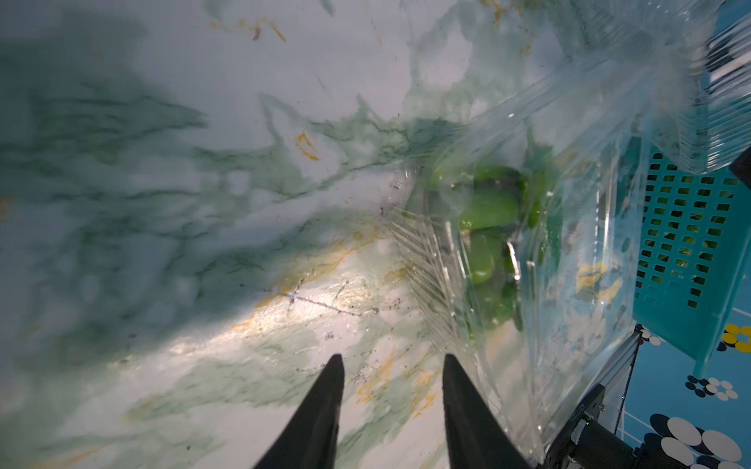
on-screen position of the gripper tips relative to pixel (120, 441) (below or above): above
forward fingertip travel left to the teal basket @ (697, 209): 0.161 m
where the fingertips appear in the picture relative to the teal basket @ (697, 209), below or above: below
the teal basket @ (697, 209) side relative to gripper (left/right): right
